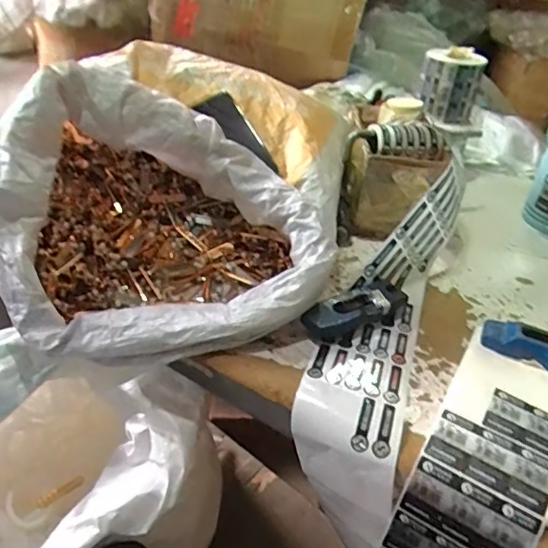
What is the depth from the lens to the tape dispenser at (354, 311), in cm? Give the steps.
Opposite edges: (306, 331), (403, 292)
Physical size across the line of sight ≈ 11.8 cm
Size in the image = √((403 − 306)² + (331 − 292)²) = 105 px
Focal length ≈ 510 px
Distance from the camera = focal length × physical size ÷ size in the image = 510 × 11.8 ÷ 105 = 57.3 cm
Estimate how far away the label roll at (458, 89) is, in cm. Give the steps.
Opposite edges: (454, 45), (453, 124)
Physical size across the line of sight ≈ 13.8 cm
Size in the image = √((454 − 453)² + (124 − 45)²) = 79 px
Distance from the camera = focal length × physical size ÷ size in the image = 510 × 13.8 ÷ 79 = 89.1 cm
